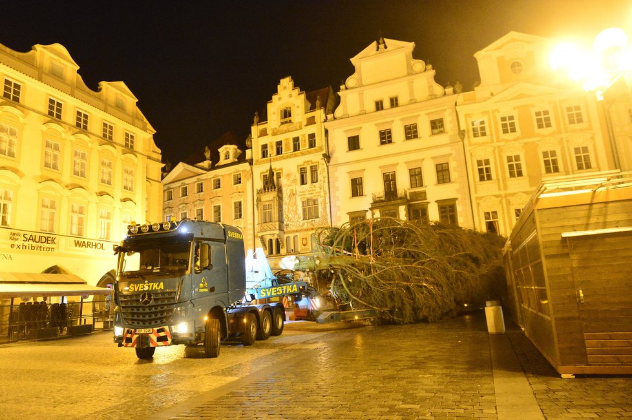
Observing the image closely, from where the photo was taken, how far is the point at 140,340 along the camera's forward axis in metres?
10.2

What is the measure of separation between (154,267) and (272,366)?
4.15 m

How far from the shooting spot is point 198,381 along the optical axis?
8.07 metres

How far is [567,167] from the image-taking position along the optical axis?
2758 cm

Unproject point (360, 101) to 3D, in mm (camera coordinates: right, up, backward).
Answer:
(3617, 8770, -33250)

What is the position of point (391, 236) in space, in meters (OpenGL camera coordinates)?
(3.15, -1.09, -17.25)

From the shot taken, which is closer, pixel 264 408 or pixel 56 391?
pixel 264 408

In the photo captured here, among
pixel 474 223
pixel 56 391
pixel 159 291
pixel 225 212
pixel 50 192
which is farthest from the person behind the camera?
pixel 225 212

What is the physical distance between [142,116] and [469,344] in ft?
98.2

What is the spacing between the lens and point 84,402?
265 inches

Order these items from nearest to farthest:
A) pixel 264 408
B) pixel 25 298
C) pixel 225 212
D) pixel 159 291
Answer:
pixel 264 408
pixel 159 291
pixel 25 298
pixel 225 212

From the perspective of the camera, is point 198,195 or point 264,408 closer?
point 264,408

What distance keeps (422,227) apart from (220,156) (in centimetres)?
2880

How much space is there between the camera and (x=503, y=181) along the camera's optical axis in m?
28.7

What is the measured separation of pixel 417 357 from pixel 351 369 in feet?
5.83

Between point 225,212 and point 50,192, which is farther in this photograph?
point 225,212

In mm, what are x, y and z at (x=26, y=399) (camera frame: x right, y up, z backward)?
(-4895, -3210, -6988)

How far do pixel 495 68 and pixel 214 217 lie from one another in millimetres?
26892

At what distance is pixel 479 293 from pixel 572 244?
1177 cm

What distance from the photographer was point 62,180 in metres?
25.0

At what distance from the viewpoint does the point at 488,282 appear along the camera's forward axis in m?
18.5

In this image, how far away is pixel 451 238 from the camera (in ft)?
58.3

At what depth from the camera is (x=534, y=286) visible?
8.37 m
